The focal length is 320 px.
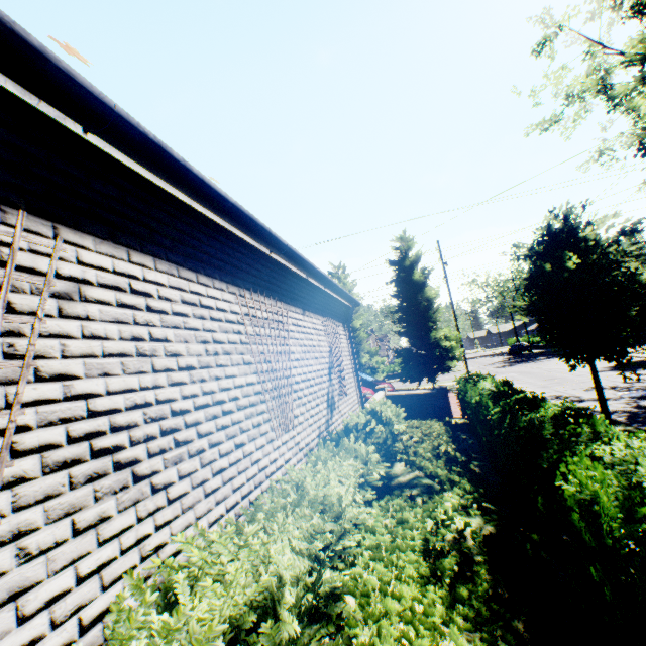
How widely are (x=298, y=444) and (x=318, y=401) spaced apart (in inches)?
49.9

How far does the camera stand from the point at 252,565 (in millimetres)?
2084

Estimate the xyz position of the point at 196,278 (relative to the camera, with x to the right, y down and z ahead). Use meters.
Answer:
(-1.22, -0.43, 3.11)

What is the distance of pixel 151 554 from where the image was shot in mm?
2072

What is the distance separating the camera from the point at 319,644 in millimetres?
1789

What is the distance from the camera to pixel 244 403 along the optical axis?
3.46 meters

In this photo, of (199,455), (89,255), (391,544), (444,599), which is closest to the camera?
(89,255)

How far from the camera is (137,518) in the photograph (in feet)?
6.66

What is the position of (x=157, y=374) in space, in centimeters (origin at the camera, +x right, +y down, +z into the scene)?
(-124, 39, 242)

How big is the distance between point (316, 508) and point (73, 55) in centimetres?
345

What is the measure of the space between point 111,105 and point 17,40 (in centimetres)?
47

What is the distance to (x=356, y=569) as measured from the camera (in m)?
3.20

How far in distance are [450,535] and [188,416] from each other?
3.59m

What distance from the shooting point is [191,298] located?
297 cm

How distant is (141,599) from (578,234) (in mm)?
11418

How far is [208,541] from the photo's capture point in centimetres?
226

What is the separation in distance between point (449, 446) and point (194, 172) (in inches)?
335

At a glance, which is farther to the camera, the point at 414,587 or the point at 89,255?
the point at 414,587

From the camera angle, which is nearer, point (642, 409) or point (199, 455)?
point (199, 455)

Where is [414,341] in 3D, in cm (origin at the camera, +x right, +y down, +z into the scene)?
(696, 142, 2462)

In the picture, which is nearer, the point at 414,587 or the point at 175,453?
the point at 175,453

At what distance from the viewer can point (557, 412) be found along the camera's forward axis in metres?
5.43

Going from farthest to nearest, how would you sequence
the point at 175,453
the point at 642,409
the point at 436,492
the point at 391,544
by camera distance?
the point at 642,409
the point at 436,492
the point at 391,544
the point at 175,453
